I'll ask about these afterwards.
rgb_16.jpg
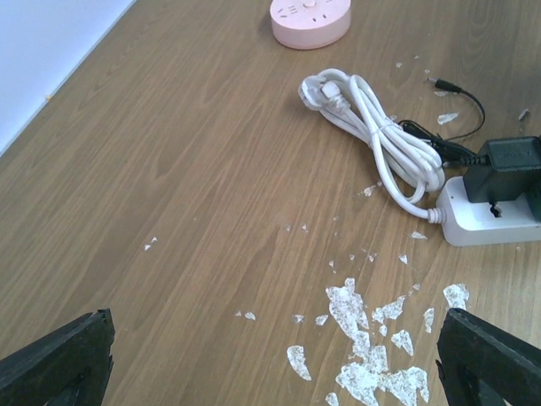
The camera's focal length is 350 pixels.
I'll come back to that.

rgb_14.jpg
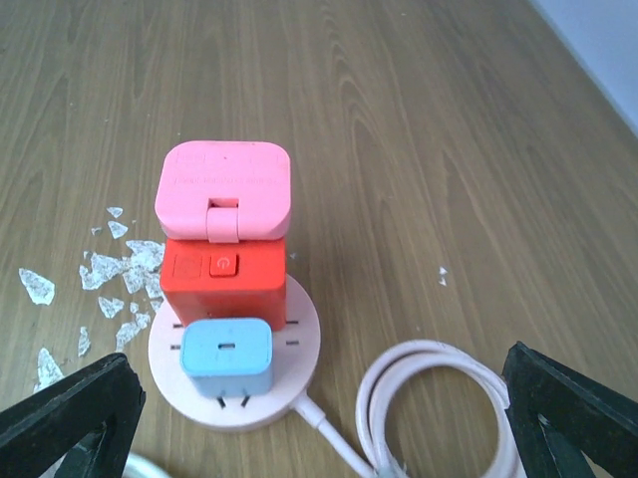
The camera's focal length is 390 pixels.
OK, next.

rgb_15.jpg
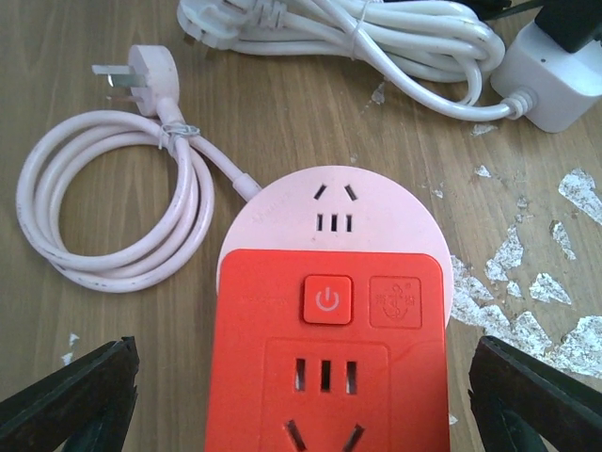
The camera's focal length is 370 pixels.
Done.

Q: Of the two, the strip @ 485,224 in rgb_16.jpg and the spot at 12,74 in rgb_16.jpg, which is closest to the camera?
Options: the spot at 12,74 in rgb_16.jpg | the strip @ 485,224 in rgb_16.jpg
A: the strip @ 485,224 in rgb_16.jpg
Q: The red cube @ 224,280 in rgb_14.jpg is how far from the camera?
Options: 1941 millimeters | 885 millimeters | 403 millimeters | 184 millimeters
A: 184 millimeters
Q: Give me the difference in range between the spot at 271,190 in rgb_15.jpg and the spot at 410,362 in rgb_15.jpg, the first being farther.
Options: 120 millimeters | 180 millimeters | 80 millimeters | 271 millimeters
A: 80 millimeters
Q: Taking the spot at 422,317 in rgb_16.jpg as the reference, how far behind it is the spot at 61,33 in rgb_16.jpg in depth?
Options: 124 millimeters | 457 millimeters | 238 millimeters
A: 238 millimeters
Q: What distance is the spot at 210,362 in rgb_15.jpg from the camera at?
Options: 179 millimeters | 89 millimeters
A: 179 millimeters
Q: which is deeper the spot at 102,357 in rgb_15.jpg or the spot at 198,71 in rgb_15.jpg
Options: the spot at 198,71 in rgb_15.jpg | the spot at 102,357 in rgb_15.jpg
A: the spot at 198,71 in rgb_15.jpg
